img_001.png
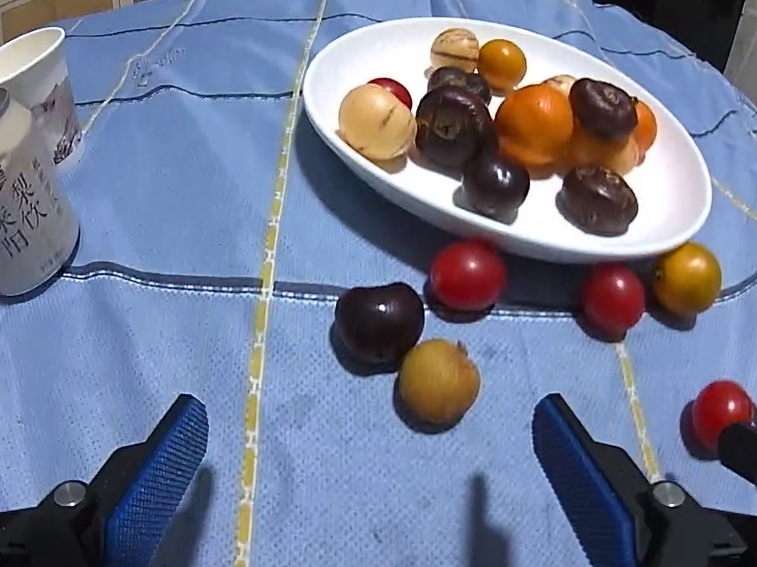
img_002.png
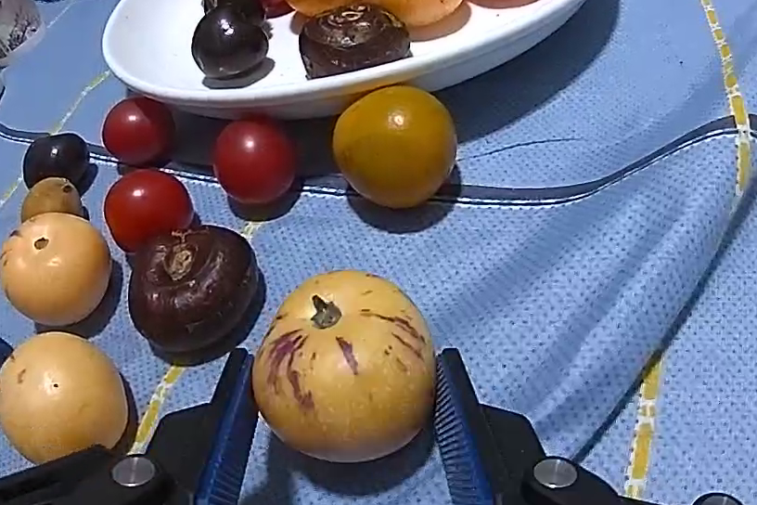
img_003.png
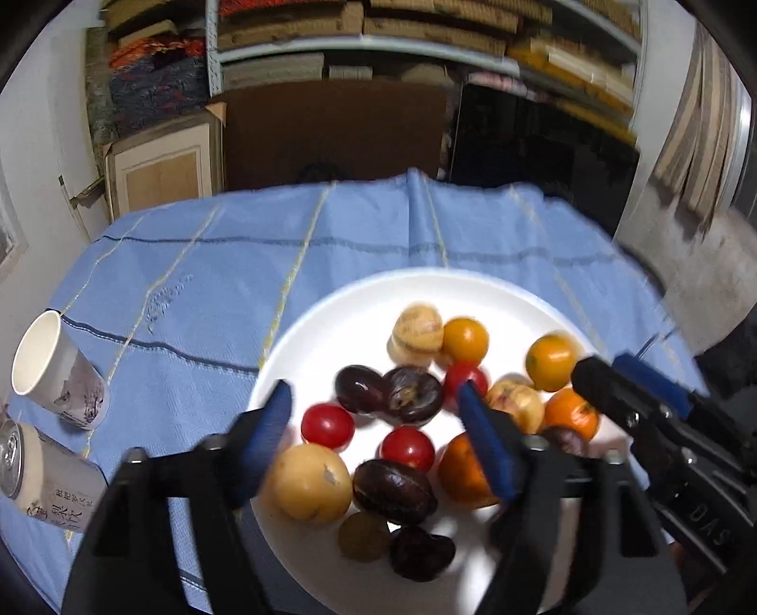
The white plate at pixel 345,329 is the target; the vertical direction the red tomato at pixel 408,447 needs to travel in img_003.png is up.
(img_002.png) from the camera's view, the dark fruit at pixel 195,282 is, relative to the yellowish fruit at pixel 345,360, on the left.
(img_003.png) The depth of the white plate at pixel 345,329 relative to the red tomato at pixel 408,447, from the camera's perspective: farther.
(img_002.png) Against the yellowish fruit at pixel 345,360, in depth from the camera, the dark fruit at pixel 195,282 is farther.
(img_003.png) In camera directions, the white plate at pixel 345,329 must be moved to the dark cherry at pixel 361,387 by 0.01m right, 0.03m down and 0.05m back.
